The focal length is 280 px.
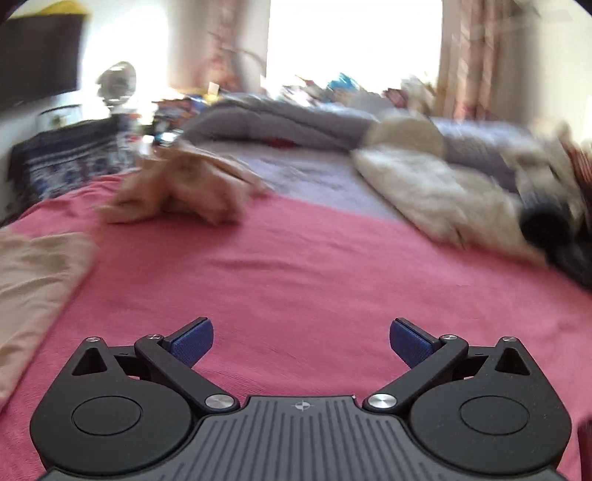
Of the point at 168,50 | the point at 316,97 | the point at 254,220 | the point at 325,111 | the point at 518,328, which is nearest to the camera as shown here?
the point at 518,328

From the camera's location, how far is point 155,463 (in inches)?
1.37

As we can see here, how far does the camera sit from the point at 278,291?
262mm

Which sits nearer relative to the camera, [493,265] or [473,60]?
[493,265]

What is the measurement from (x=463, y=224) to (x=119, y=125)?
163.4cm

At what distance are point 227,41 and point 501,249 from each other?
102.60 inches

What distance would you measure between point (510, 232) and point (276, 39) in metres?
2.54

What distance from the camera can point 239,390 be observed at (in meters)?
0.16

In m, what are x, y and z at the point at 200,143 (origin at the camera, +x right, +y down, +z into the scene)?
(-0.371, -0.413, 0.903)

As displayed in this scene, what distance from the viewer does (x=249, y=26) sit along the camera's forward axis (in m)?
1.79

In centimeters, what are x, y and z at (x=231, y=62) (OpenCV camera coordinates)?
(-63.4, -173.5, 198.1)

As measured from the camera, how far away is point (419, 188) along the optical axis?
0.50 meters

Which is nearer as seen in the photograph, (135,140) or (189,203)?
(189,203)

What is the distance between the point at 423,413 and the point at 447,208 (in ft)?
1.51

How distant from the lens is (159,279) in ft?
0.83

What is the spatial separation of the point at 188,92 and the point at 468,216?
2.13 metres

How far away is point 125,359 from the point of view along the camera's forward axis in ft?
0.24

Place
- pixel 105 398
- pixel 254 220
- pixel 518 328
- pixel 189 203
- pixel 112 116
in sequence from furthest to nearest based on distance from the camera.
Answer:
pixel 112 116
pixel 254 220
pixel 189 203
pixel 518 328
pixel 105 398

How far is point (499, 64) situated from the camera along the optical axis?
136.8cm

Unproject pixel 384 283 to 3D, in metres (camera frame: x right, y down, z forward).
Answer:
(0.090, 0.030, 0.291)

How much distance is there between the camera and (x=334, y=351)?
0.20 metres

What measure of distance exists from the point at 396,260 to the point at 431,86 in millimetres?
2219

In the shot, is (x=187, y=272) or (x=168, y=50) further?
(x=168, y=50)
